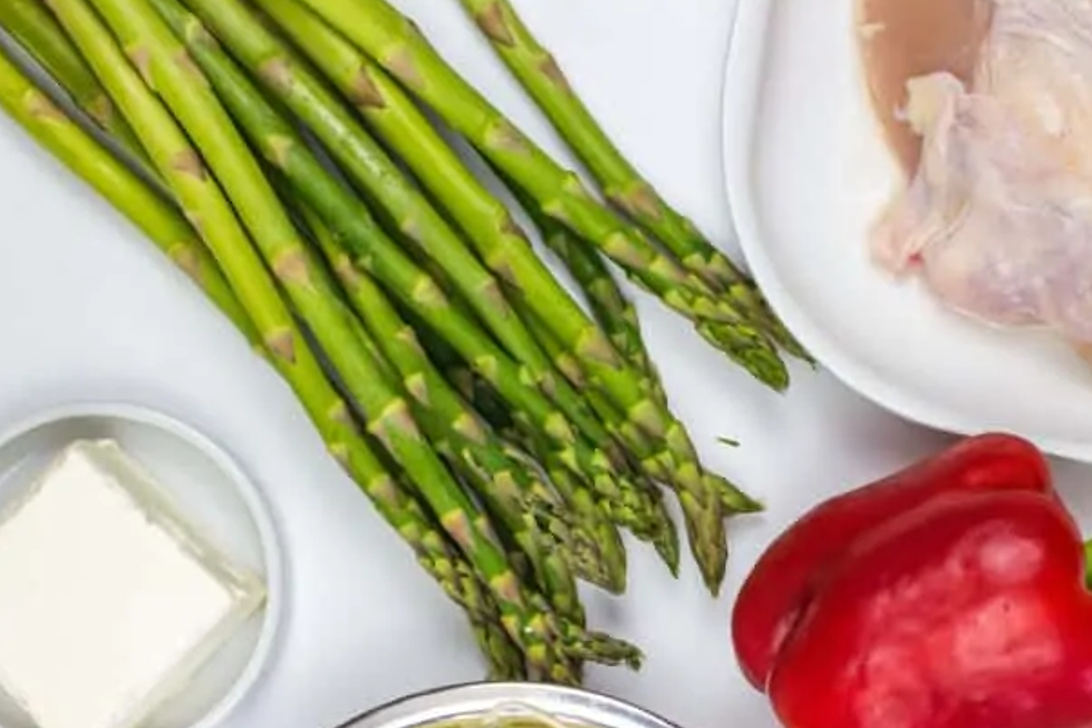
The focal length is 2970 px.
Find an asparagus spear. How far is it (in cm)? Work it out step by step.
Pixel: (476, 458)
Edges: (303, 213), (632, 667)
Apparent size = √((632 - 303)² + (667 - 213)²) = 561 px
Real size ≈ 13.0 cm
Distance from the camera = focal length × real size / apparent size = 2970 × 13.0 / 561 = 68.8 cm
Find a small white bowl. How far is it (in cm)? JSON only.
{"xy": [193, 500], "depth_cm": 72.1}
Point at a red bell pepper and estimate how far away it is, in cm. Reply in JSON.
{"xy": [956, 629], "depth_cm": 65.6}
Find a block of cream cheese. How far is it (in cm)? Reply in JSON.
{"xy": [91, 600], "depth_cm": 68.3}
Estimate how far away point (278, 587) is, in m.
0.711
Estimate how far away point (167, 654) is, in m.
0.687
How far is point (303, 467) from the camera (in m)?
0.724
